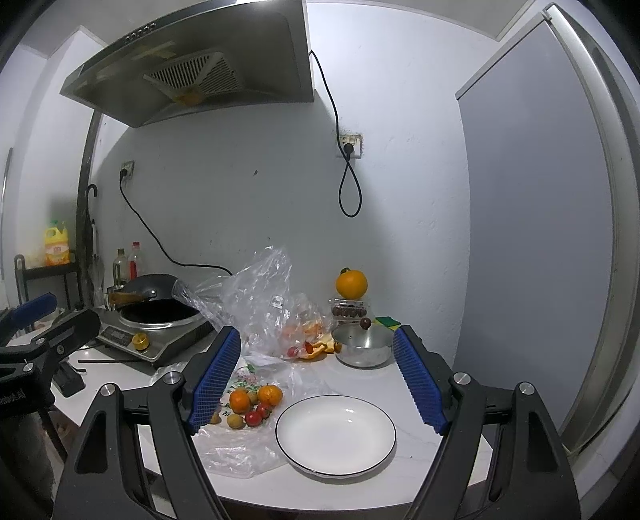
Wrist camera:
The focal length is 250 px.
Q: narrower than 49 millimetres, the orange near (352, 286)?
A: no
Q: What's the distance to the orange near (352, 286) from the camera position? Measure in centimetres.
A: It's 71.6 centimetres away.
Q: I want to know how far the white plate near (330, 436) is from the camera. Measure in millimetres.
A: Approximately 311 millimetres.
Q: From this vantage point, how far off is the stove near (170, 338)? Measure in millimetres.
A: 465 millimetres from the camera.
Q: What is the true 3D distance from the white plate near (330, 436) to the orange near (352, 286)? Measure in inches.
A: Close to 18.0 inches.
